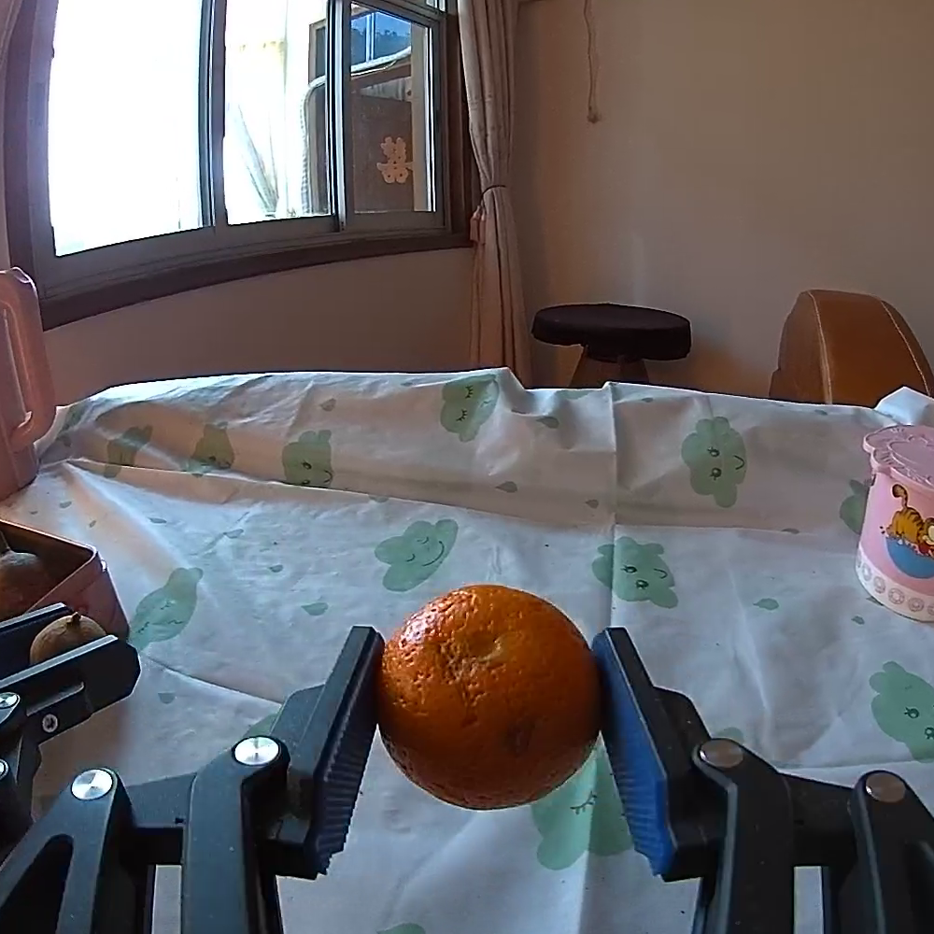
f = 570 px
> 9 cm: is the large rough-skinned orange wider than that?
No
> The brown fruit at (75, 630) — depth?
It's 13.2 cm away.
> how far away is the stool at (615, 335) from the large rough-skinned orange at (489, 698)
Best guess: 197.0 cm.
